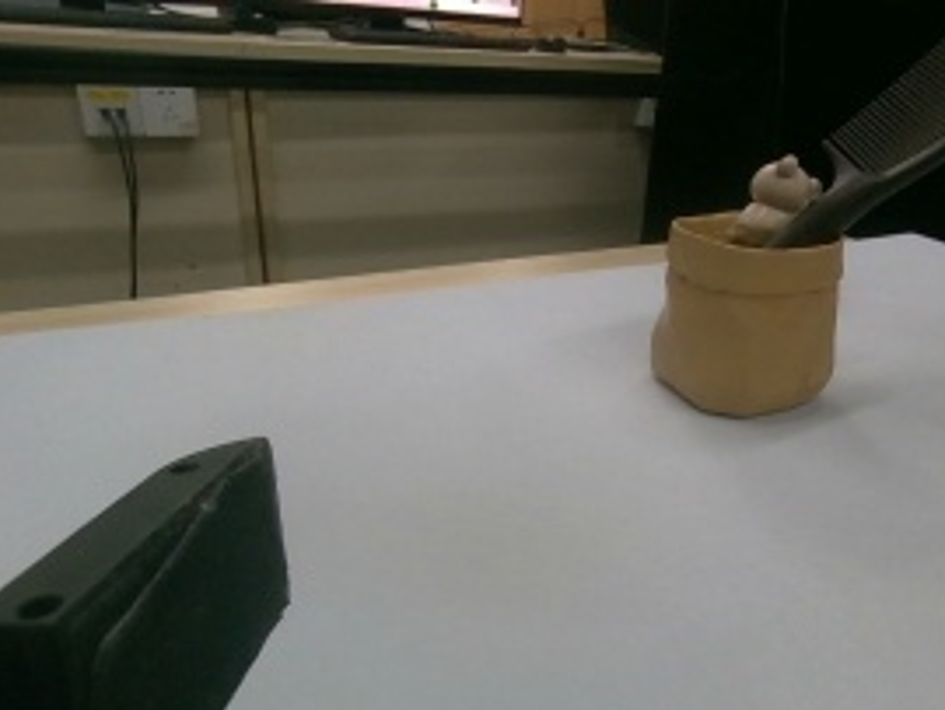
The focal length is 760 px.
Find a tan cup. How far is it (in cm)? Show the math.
Location: (747, 323)
Edges: (662, 308), (833, 325)
Size in the image = sqrt((833 - 662)^2 + (325 - 308)^2) = 172 px
True size: about 7.5 cm
Depth = focal length * true size / size in the image = 760 * 7.5 / 172 = 33.1 cm
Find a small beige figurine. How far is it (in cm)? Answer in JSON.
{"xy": [782, 187], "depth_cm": 34.2}
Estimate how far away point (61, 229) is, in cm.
127.5
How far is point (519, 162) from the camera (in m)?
1.662
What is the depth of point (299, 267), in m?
1.524
